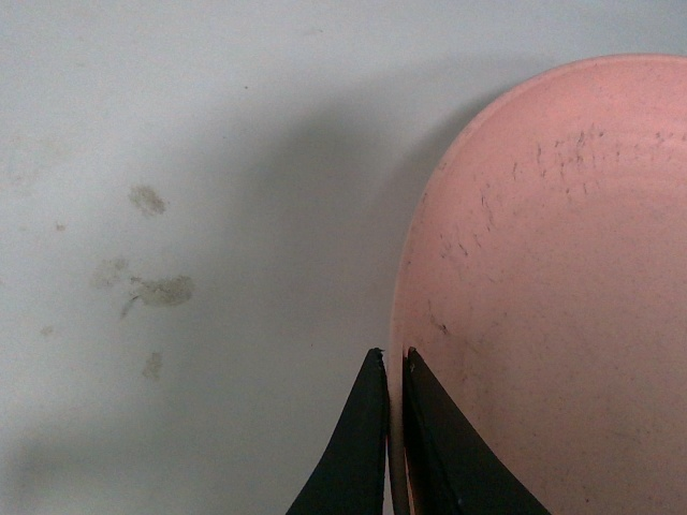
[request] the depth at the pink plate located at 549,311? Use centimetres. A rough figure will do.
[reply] Around 13 cm
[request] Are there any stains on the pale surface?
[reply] Yes, several brownish-grey stains.
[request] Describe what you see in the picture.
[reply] My dark gripper fingers are at the rim of a scuffed pink plate, beside a pale surface with some brownish-grey stains.
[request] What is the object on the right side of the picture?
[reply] It is a pink, round, plate-like dish with dark scuff marks.
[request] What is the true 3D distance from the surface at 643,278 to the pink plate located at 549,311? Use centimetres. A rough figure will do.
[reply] Around 4 cm
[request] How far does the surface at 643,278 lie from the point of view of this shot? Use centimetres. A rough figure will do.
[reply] Around 14 cm
